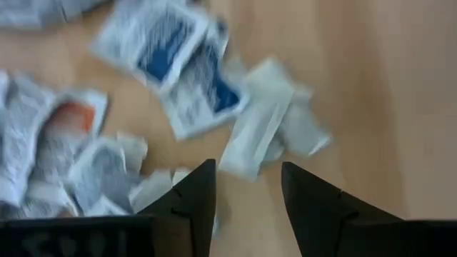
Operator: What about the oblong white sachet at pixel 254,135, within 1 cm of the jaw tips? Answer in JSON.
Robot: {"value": false}
